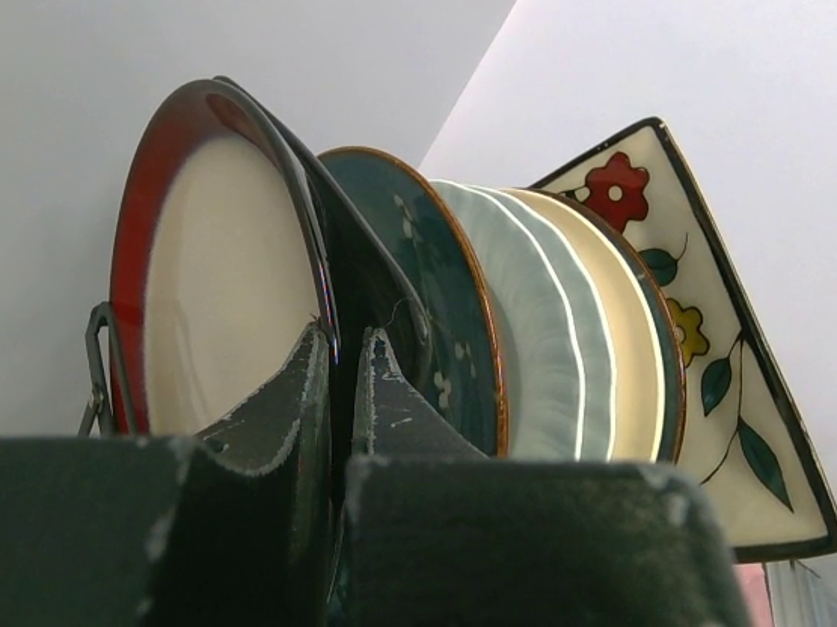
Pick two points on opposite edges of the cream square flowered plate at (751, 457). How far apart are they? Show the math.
True span ≈ 21.1 cm
Edge pixels: (594, 147), (811, 554)
Apparent span = sqrt((811 - 594)^2 + (554 - 147)^2) = 461 px
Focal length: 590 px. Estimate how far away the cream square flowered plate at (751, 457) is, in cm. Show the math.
Distance = focal length * true span / apparent span = 590 * 21.1 / 461 = 27.0 cm
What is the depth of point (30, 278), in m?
0.342
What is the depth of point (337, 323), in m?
0.140
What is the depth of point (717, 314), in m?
0.274
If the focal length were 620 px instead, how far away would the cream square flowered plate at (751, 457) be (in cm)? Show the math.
Distance = focal length * true span / apparent span = 620 * 21.1 / 461 = 28.4 cm
